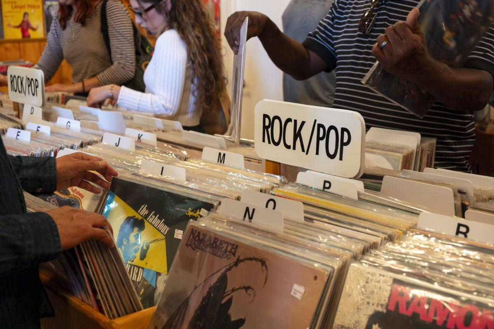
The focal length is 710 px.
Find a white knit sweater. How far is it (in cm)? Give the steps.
Pixel: (166, 84)
Edges: (163, 118), (172, 29)
Size in pixels = √((172 - 163)² + (118 - 29)²) = 89 px
Actual size ≈ 43.0 cm
Distance = focal length · actual size / size in pixels = 710 · 43.0 / 89 = 343.0 cm
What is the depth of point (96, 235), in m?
1.907
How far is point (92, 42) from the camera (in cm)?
401.0
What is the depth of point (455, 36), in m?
2.325
